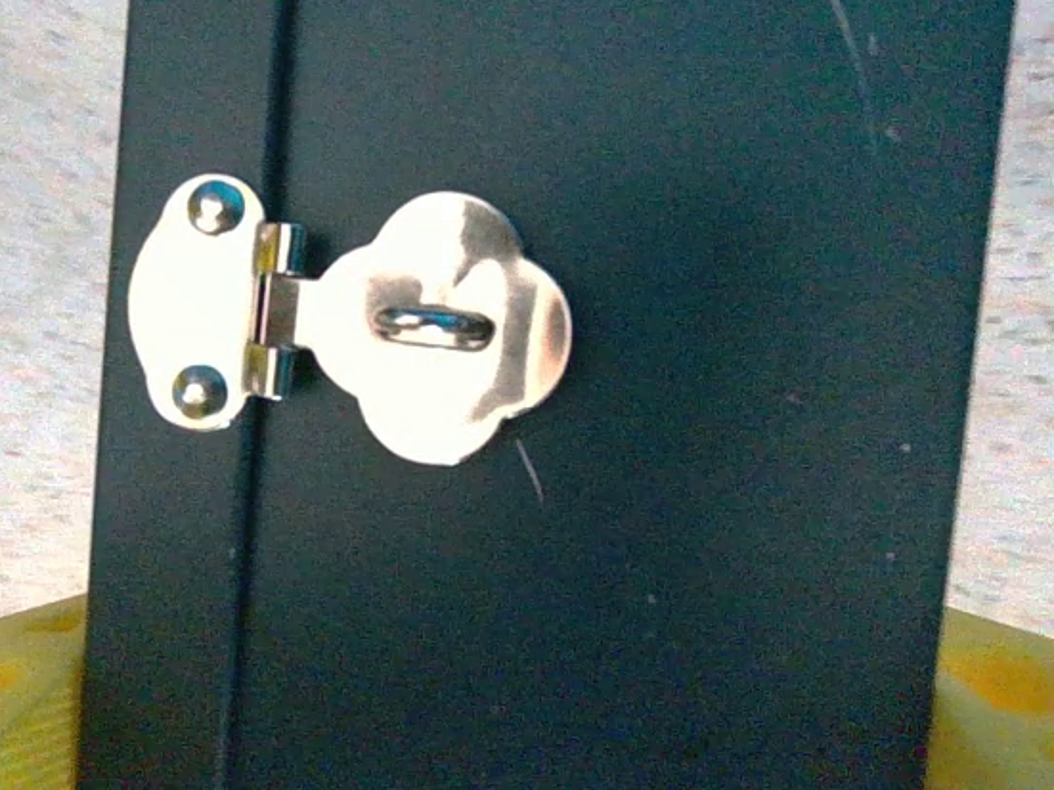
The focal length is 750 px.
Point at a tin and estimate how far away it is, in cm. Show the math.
Location: (634, 121)
Opposite edges: (106, 330), (974, 330)
Size in pixels = 974 - 106 = 868 px
True size: about 7.4 cm
Depth = focal length * true size / size in pixels = 750 * 7.4 / 868 = 6.4 cm
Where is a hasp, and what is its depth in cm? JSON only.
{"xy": [488, 387], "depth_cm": 6.2}
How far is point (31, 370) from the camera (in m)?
0.252
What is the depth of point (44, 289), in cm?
24.9
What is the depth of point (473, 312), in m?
0.061
